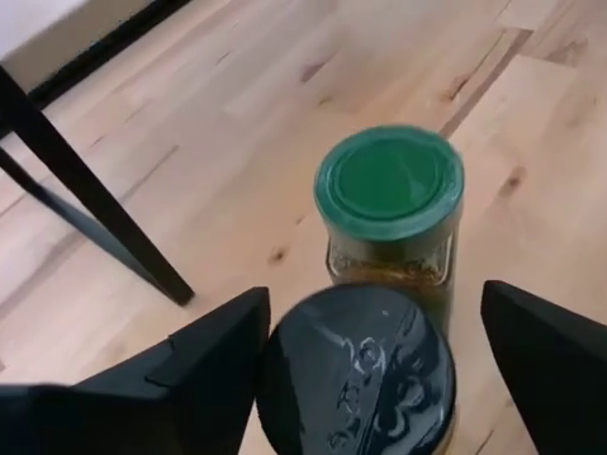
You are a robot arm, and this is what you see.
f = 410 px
(1) From the camera's point of view, is the surface at 28,299 or the dark lid at 356,375 farther away?
Solution: The surface at 28,299.
(2) is the green lid at 390,204 further away than 3 inches from cam
Write 1 for yes and 0 for no.
Solution: 1
(3) Distance of the surface at 151,314 from the lens?
Solution: Estimated at 9.7 inches.
